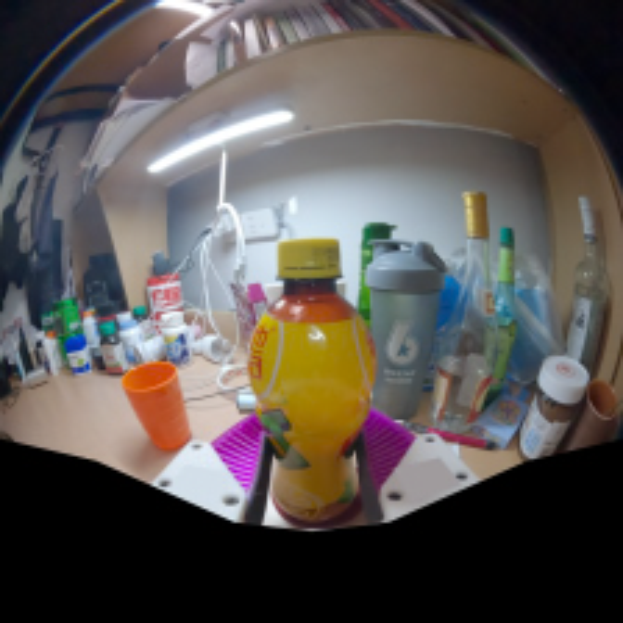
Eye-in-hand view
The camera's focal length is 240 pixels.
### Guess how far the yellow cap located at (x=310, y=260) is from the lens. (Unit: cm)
About 8.3cm from the camera.

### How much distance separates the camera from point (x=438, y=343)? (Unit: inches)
Its depth is about 10.5in.

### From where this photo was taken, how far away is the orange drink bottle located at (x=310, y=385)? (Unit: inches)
It's about 3.0in away.

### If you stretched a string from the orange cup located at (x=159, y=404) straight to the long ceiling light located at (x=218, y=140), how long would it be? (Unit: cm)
It's about 41.3cm.

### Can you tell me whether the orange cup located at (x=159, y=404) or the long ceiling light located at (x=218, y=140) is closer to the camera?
the orange cup

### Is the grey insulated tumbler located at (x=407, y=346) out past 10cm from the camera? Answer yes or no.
Yes.

